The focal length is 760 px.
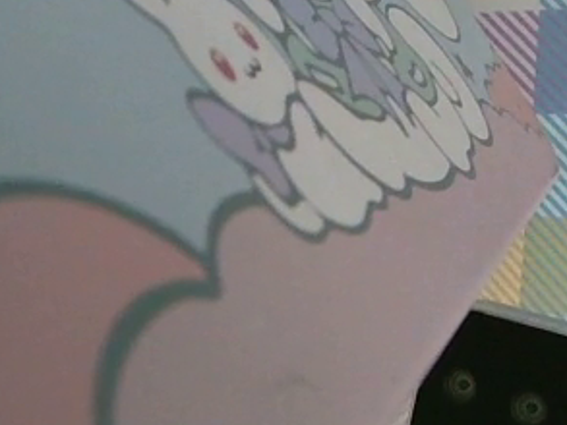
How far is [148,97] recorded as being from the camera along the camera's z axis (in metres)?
0.06

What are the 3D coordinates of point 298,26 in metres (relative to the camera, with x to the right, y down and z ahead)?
(0.002, -0.021, 0.087)

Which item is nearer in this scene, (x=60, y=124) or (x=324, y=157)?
(x=60, y=124)

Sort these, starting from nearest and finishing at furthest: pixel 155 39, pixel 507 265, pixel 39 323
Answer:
pixel 39 323 < pixel 155 39 < pixel 507 265

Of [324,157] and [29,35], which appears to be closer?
[29,35]

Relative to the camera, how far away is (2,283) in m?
0.04

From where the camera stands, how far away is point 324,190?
0.07 m

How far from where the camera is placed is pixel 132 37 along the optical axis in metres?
0.06

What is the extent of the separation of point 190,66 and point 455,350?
14.9 cm

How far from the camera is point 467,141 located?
10.9 cm

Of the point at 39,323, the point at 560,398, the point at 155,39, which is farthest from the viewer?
the point at 560,398

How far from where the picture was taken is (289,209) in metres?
0.07

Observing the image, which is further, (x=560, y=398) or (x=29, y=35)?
(x=560, y=398)

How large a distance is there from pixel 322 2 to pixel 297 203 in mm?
35

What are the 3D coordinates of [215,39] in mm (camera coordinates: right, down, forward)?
(-6, -16, 72)

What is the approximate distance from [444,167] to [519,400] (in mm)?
110

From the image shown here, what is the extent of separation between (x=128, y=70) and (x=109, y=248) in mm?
17

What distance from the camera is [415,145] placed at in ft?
0.31

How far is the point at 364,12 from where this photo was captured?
103 millimetres

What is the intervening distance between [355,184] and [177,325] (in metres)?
0.03

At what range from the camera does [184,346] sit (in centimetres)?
5.2

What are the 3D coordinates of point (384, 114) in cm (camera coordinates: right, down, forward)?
(1.2, -1.2, 9.3)

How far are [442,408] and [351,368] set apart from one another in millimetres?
143
